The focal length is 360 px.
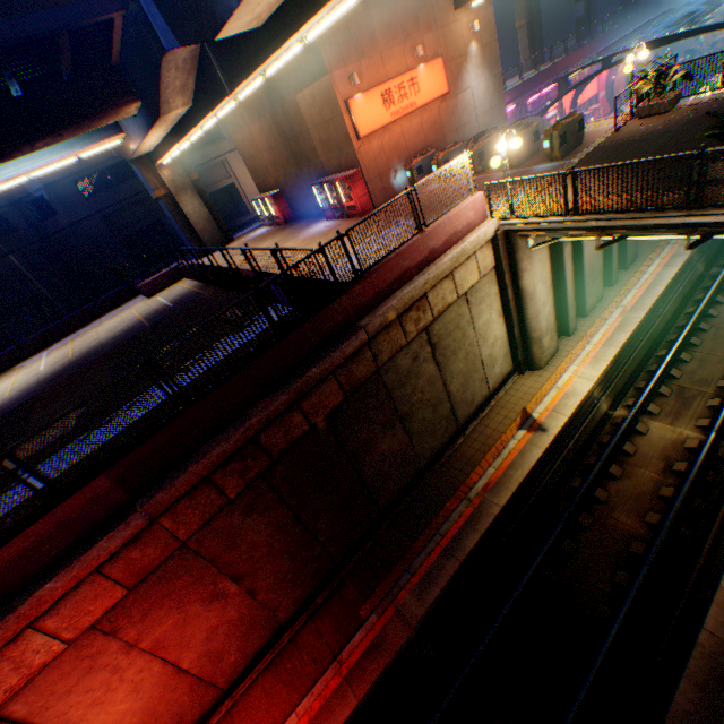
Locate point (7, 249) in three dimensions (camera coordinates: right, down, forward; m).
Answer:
(-27.55, -8.75, 28.12)

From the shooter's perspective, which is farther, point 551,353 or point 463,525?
point 551,353

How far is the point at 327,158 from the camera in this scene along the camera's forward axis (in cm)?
1870

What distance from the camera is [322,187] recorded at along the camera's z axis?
1905cm

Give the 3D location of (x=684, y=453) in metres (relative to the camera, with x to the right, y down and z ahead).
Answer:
(9.95, 2.80, 11.15)

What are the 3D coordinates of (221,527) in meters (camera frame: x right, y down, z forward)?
(-3.18, 3.74, 8.17)

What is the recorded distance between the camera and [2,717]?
6.36 m

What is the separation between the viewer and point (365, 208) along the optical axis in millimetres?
18281

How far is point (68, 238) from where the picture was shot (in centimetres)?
3127

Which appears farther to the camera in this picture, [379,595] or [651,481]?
[651,481]

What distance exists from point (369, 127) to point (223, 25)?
9811mm

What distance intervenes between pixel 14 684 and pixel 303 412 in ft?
22.7

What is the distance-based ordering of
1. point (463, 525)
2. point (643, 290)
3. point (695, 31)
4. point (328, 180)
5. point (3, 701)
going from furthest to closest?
point (695, 31) → point (328, 180) → point (643, 290) → point (463, 525) → point (3, 701)

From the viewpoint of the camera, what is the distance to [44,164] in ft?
56.2

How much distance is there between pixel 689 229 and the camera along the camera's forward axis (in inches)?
320

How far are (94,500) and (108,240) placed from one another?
33.1 m

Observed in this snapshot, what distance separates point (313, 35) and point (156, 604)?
543 inches

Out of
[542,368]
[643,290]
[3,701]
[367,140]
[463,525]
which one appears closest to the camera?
[3,701]

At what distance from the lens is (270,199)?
79.9 ft

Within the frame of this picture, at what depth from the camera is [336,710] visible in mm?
8469

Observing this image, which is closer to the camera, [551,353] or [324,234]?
[551,353]

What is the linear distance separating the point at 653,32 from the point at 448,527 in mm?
37264

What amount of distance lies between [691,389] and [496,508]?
8.50m
